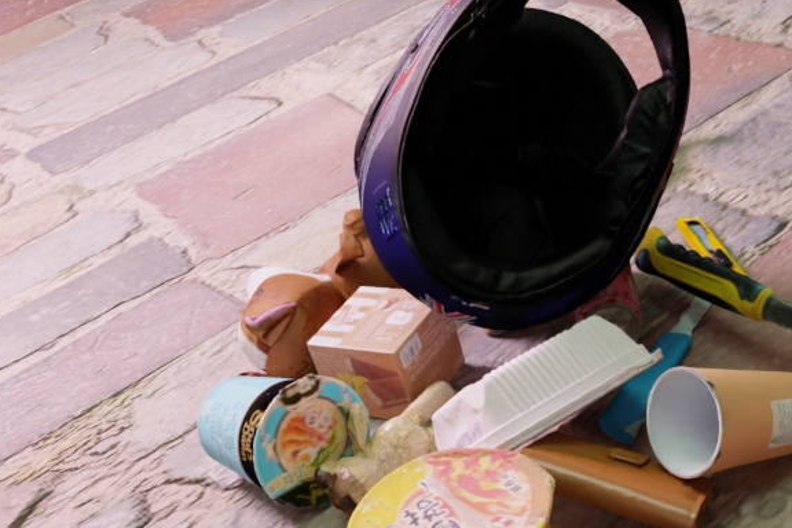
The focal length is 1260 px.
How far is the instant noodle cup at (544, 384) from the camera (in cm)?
96.3
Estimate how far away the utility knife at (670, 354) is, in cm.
107.4
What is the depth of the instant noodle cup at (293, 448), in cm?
104.4
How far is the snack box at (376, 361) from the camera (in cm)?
111.9
